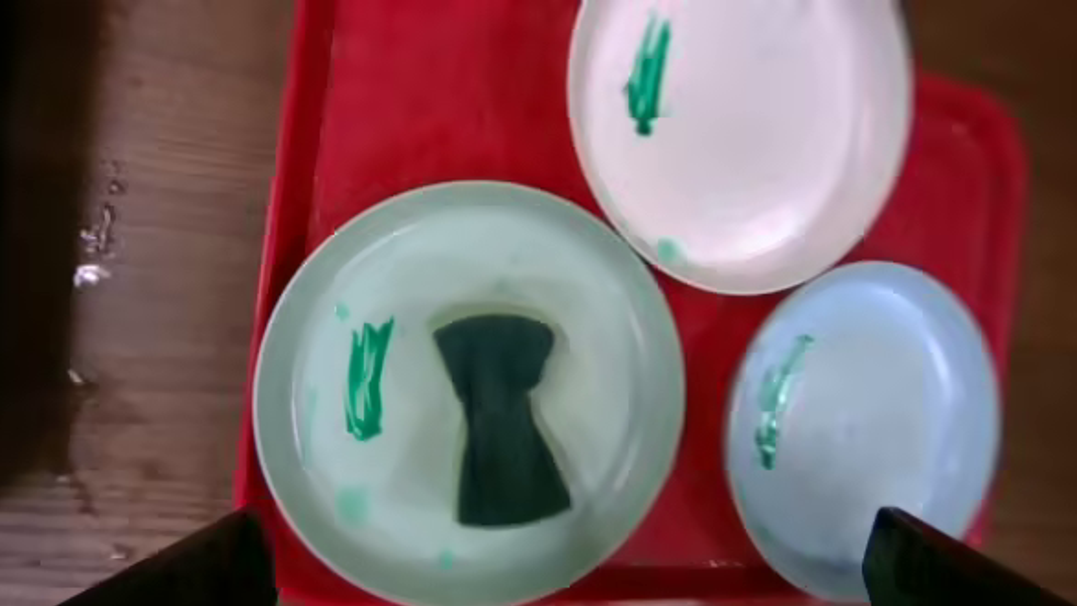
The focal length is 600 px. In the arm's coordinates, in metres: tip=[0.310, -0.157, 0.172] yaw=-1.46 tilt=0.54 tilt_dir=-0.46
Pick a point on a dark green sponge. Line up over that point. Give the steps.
Dark green sponge: pixel (500, 441)
Spot straight below the gripper: (444, 403)
Gap right in the picture ≈ 0.020 m
Gap up in the picture ≈ -0.013 m
Picture right, in the arm's axes = (cos(yaw), sin(yaw)) = (cos(-1.46), sin(-1.46)) = (0.111, -0.994)
Picture up, in the arm's axes = (-sin(yaw), cos(yaw)) = (0.994, 0.111)
Move = gap right · picture right + gap up · picture up = 0.020 · (0.111, -0.994) + (-0.013) · (0.994, 0.111) = (-0.011, -0.021) m
Target = tip + move = (0.310, -0.157) + (-0.011, -0.021) = (0.299, -0.178) m
Length of the move = √((-0.011)² + (-0.021)²) = 0.024 m
Lined up before moving (within 0.02 m)? 0.024 ≥ 0.02, so no
